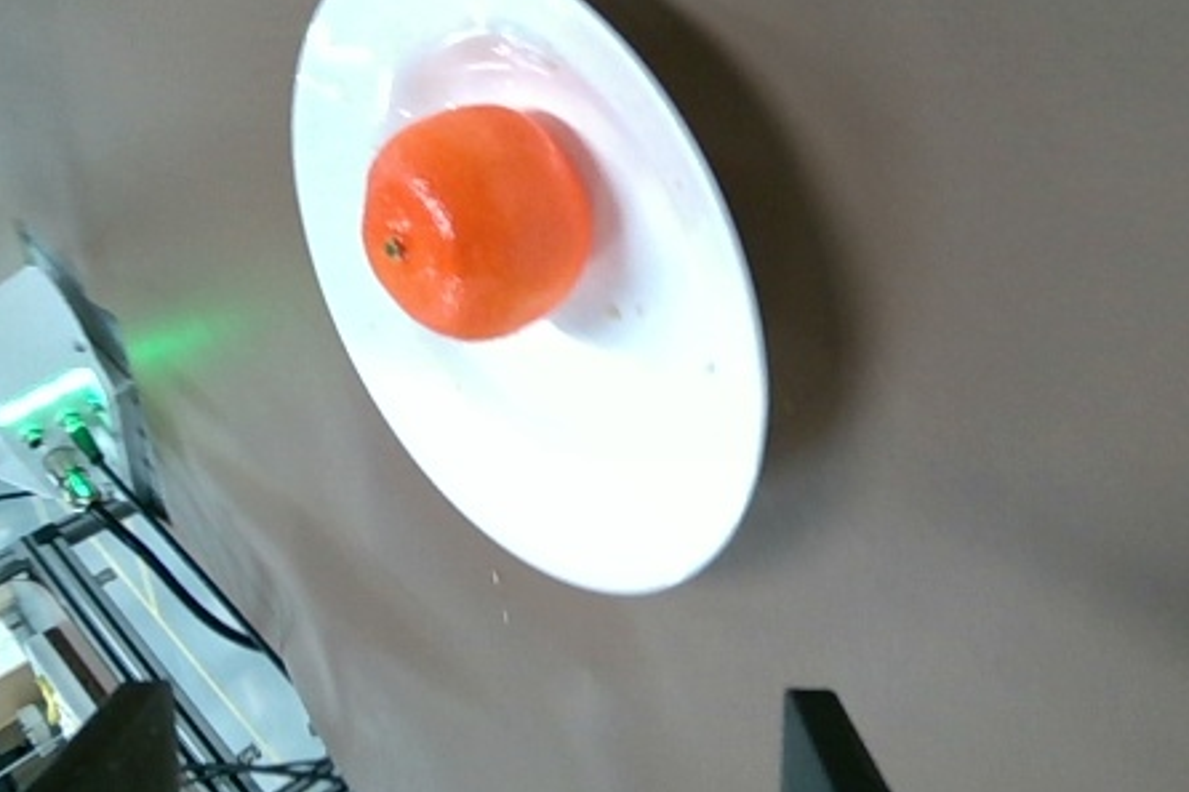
**Who's closer to the camera, the orange at pixel [475, 230] or the white plate?**
the orange

**The orange at pixel [475, 230] — how wide is it in reality?**
6.9 centimeters

